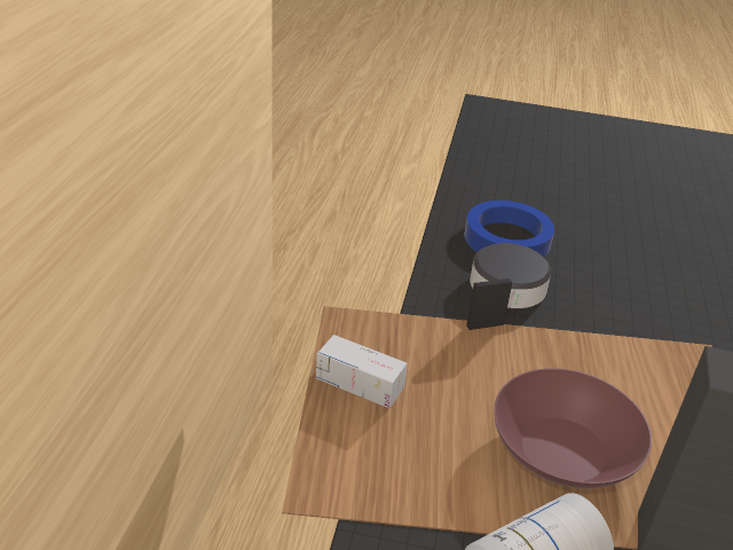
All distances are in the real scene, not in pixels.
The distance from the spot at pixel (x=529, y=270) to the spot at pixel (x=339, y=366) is 25.6cm.
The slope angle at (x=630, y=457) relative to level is 47 deg.
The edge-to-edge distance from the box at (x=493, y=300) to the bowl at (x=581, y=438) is 10.6cm.
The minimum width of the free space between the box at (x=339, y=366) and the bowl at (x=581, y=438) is 8.7cm.
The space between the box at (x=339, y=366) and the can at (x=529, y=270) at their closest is 16.7cm.
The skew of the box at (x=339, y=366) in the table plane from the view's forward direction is 65 deg.
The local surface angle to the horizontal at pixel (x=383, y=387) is 90 deg.
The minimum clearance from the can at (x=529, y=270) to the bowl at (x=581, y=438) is 13.2cm.
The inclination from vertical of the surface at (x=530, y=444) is 90 deg.
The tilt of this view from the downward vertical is 55 deg.
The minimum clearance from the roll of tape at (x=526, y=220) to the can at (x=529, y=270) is 0.7cm.
